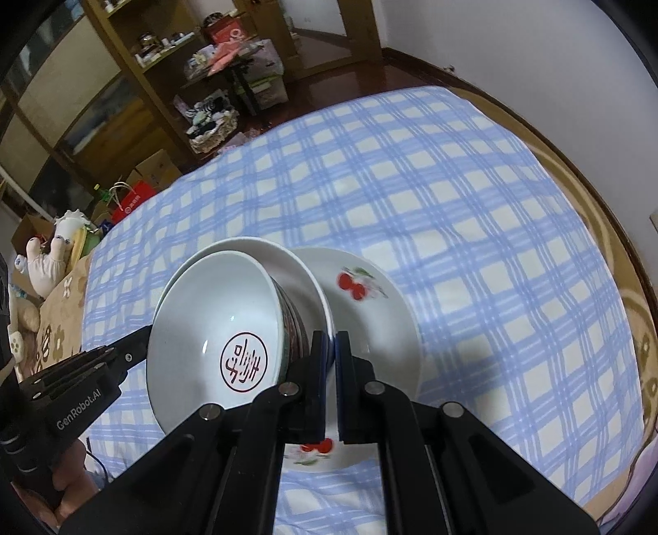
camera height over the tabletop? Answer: 21.6 cm
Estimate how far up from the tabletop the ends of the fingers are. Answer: 8.8 cm
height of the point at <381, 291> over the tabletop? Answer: 2.9 cm
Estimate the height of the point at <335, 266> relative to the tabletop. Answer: 2.8 cm
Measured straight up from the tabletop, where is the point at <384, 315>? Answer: 2.0 cm
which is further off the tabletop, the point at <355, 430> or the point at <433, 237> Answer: the point at <355, 430>
